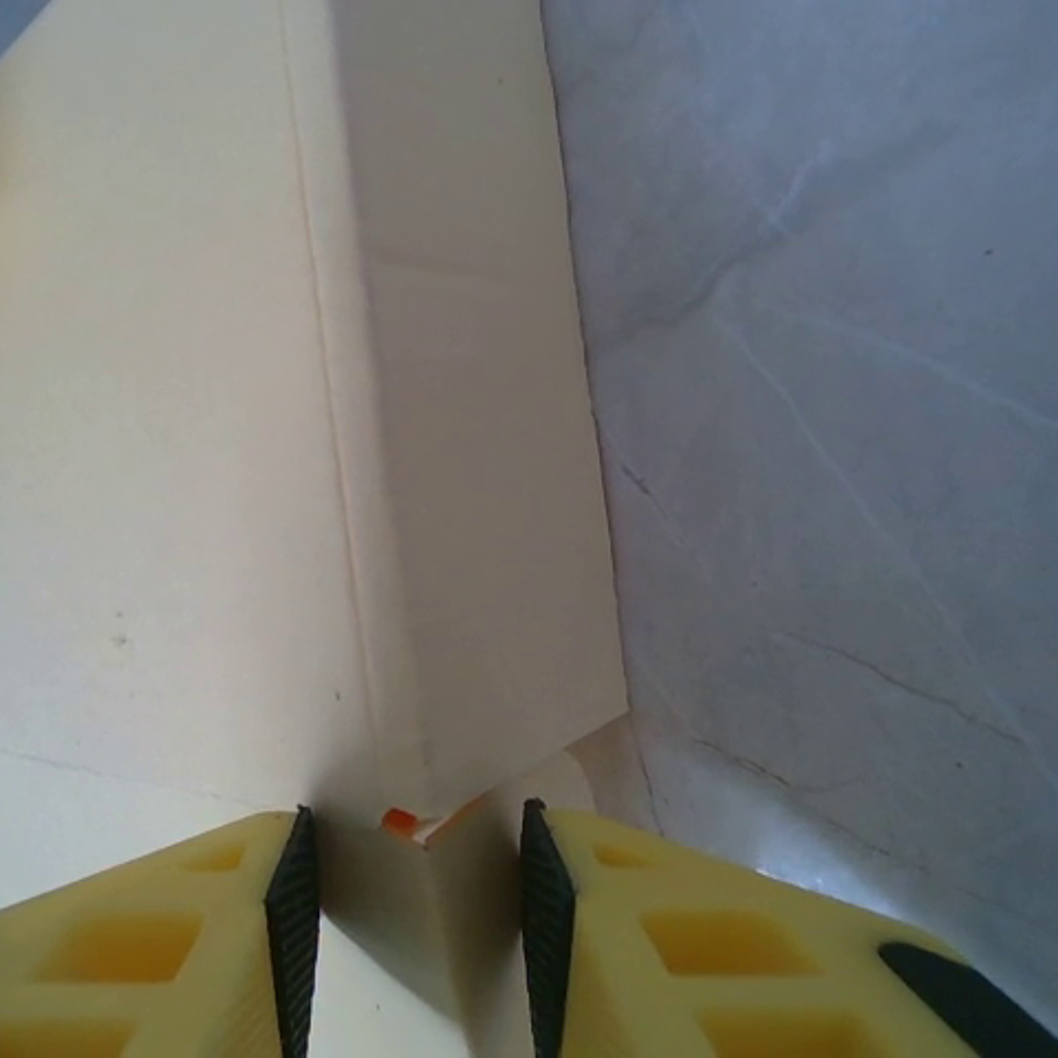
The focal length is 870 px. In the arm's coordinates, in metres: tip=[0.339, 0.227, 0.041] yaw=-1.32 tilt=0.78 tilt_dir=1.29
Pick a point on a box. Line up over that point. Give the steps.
Box: at (219, 419)
Spot straight below the gripper: (420, 858)
Gap right in the picture ≈ -0.022 m
Gap up in the picture ≈ 0.047 m
Picture right, in the arm's axes = (cos(yaw), sin(yaw)) = (cos(-1.32), sin(-1.32)) = (0.248, -0.969)
Picture up, in the arm's axes = (-sin(yaw), cos(yaw)) = (0.969, 0.248)
Move = gap right × picture right + gap up × picture up = -0.022 × (0.248, -0.969) + 0.047 × (0.969, 0.248) = (0.040, 0.033) m
New position = tip + move = (0.339, 0.227) + (0.040, 0.033) = (0.379, 0.260) m
Distance to move = √(0.040² + 0.033²) = 0.052 m
Lined up already (within 0.02 m)? 0.052 ≥ 0.02, so no
